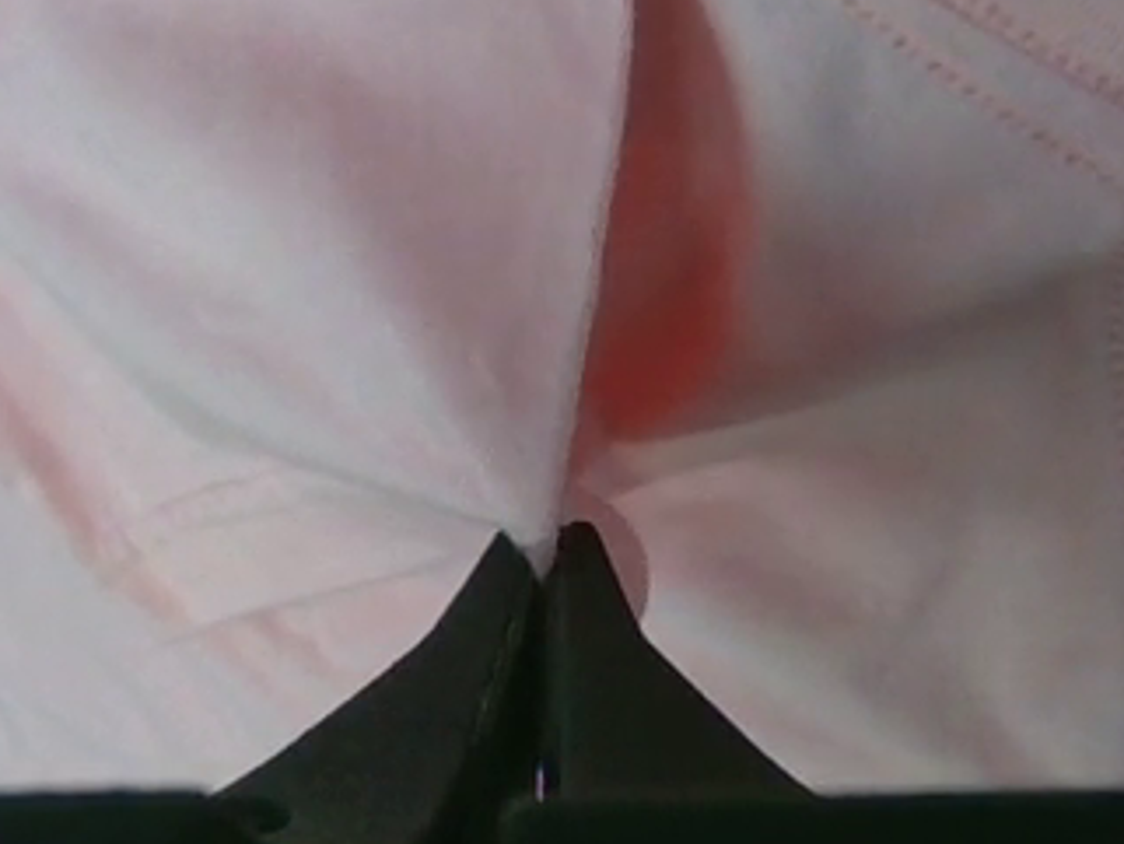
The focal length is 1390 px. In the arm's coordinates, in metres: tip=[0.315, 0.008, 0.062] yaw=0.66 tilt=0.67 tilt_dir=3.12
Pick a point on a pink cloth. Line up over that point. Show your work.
Pink cloth: at (197, 75)
Spot straight below the gripper: (709, 411)
Error right in the picture: about -0.079 m
Error up in the picture: about 0.035 m
Picture right, in the arm's axes = (cos(yaw), sin(yaw)) = (cos(0.66), sin(0.66)) = (0.790, 0.613)
Picture up, in the arm's axes = (-sin(yaw), cos(yaw)) = (-0.613, 0.790)
Move = error right * picture right + error up * picture up = -0.079 * (0.790, 0.613) + 0.035 * (-0.613, 0.790) = (-0.084, -0.021) m
New position = tip + move = (0.315, 0.008) + (-0.084, -0.021) = (0.231, -0.013) m
Length of the move = sqrt((-0.084)^2 + (-0.021)^2) = 0.087 m
Lined up before the move (within 0.02 m)? 0.087 >= 0.02, so no
